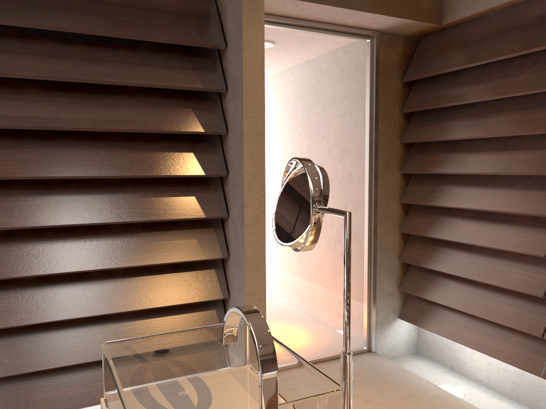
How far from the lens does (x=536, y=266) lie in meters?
2.27

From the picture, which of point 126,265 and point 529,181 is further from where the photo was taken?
point 529,181

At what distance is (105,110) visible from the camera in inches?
76.3

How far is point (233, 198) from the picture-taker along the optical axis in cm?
212

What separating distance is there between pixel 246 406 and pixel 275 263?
1.74 meters

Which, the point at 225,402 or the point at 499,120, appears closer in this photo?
the point at 225,402

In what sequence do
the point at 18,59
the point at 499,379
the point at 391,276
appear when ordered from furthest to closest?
the point at 391,276
the point at 499,379
the point at 18,59

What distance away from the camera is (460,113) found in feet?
8.70

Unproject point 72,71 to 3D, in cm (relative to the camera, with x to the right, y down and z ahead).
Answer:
(-78, -52, 185)

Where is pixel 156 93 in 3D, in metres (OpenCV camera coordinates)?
(-0.51, -0.49, 2.07)

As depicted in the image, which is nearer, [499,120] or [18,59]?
[18,59]

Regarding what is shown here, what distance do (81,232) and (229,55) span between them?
995 mm

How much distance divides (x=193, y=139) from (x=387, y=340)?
6.07ft

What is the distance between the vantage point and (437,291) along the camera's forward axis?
9.16 ft

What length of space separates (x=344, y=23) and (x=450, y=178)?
1080 millimetres

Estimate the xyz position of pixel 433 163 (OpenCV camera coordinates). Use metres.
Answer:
(0.94, -0.24, 2.78)

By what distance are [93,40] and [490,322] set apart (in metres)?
2.38

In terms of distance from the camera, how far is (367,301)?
2997mm

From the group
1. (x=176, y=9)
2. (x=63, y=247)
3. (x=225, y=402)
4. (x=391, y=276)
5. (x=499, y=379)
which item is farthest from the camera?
(x=391, y=276)

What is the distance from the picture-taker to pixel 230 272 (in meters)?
2.18

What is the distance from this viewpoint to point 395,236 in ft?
9.94

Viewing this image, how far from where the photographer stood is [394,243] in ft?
9.93

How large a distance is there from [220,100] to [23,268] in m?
1.10
